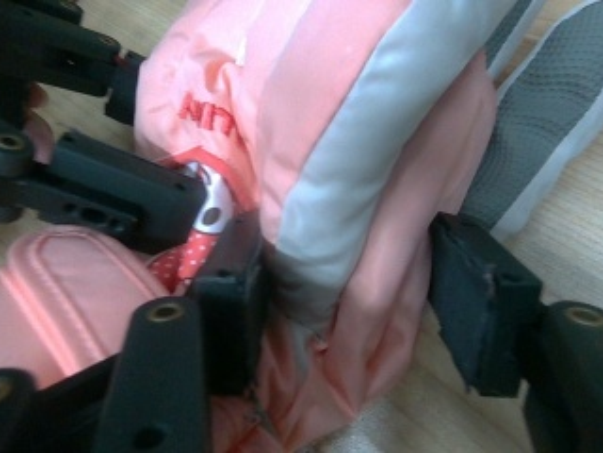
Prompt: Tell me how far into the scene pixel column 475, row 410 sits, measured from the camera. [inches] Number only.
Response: 4.5

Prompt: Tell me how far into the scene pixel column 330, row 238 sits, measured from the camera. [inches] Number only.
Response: 3.0

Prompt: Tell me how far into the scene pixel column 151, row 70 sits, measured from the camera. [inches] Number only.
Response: 4.9

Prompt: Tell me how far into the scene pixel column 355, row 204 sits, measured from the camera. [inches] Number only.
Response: 2.9

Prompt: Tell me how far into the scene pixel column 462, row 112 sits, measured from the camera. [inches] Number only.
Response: 3.0

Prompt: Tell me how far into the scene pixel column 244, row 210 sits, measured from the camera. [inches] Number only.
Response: 4.4

